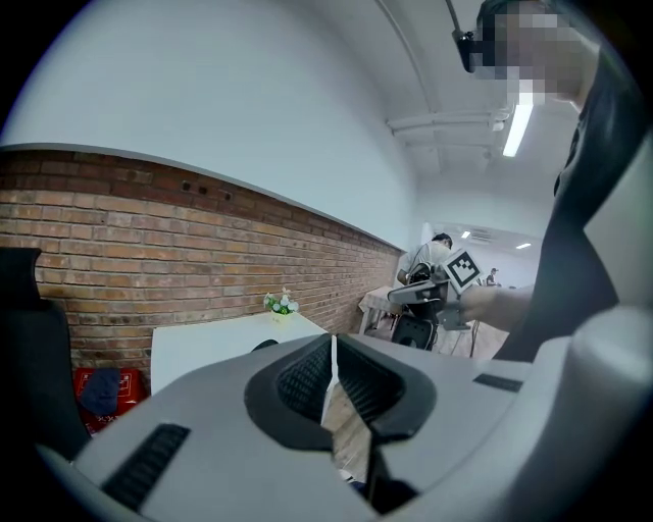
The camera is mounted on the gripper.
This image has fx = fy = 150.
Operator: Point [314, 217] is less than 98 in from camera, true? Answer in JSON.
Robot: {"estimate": true}
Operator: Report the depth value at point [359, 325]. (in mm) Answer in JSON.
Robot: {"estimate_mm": 2118}
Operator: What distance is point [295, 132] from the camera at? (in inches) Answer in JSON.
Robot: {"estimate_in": 26}
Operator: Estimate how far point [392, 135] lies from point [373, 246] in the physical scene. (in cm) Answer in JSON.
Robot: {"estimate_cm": 149}
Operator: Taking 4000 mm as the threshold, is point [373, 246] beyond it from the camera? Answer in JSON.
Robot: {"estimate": false}
